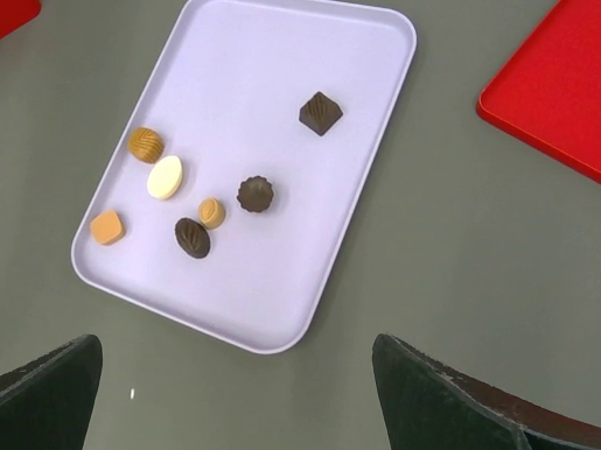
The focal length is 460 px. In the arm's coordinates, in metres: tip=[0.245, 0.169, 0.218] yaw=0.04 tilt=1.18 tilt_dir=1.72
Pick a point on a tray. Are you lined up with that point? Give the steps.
Tray: at (238, 69)
Where the gripper would land if lowered straight down: (307, 386)
Offset right in the picture ≈ -0.052 m
Offset up in the picture ≈ 0.281 m
Picture right, in the arm's axes = (cos(yaw), sin(yaw)) = (cos(0.04), sin(0.04)) = (0.999, 0.040)
Picture up, in the arm's axes = (-sin(yaw), cos(yaw)) = (-0.040, 0.999)
Move = offset right · picture right + offset up · picture up = -0.052 · (0.999, 0.040) + 0.281 · (-0.040, 0.999) = (-0.063, 0.279) m
Target = tip + move = (0.245, 0.169) + (-0.063, 0.279) = (0.182, 0.448) m
Length of the move = √((-0.063)² + 0.279²) = 0.286 m
Lined up (within 0.02 m)? 0.286 ≥ 0.02, so no
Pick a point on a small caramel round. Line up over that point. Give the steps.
Small caramel round: at (145, 141)
Where the gripper would land if lowered straight down: (307, 386)
Offset right in the picture ≈ -0.134 m
Offset up in the picture ≈ 0.211 m
Picture right, in the arm's axes = (cos(yaw), sin(yaw)) = (cos(0.04), sin(0.04)) = (0.999, 0.040)
Picture up, in the arm's axes = (-sin(yaw), cos(yaw)) = (-0.040, 0.999)
Move = offset right · picture right + offset up · picture up = -0.134 · (0.999, 0.040) + 0.211 · (-0.040, 0.999) = (-0.142, 0.205) m
Target = tip + move = (0.245, 0.169) + (-0.142, 0.205) = (0.103, 0.374) m
Length of the move = √((-0.142)² + 0.205²) = 0.249 m
Lined up before moving (within 0.02 m)? 0.249 ≥ 0.02, so no
